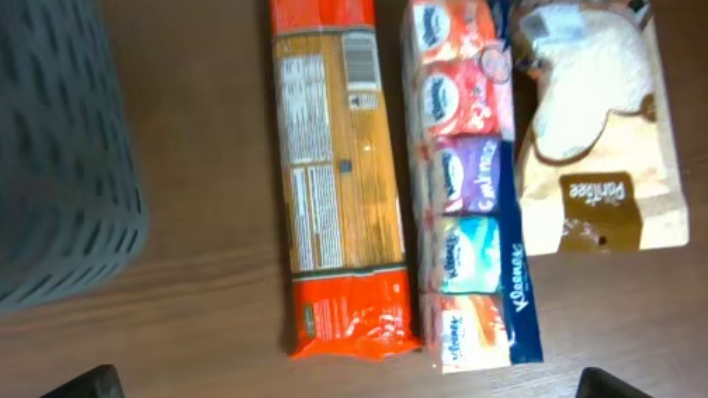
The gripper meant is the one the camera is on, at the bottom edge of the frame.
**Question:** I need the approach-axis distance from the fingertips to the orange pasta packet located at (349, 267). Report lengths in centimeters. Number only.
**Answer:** 21.3

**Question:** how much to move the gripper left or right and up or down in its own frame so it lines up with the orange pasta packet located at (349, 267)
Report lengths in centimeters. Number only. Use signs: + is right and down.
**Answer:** -0.2, 9.5

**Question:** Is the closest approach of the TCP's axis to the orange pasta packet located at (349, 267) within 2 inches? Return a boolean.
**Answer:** False

